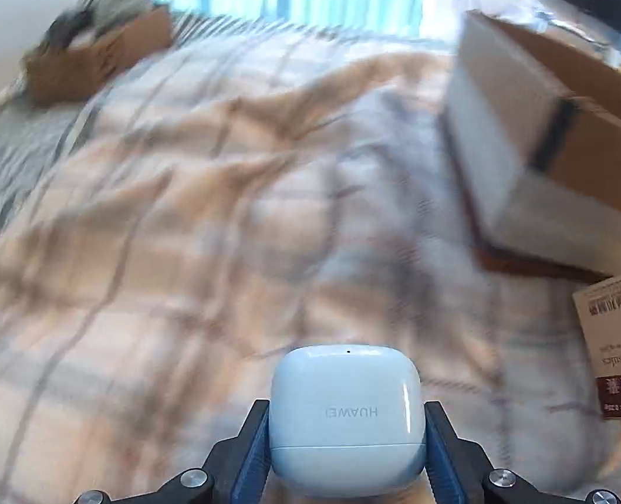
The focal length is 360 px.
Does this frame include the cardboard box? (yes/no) yes
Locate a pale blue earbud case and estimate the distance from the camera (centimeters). column 347, row 416, 9.3 centimeters
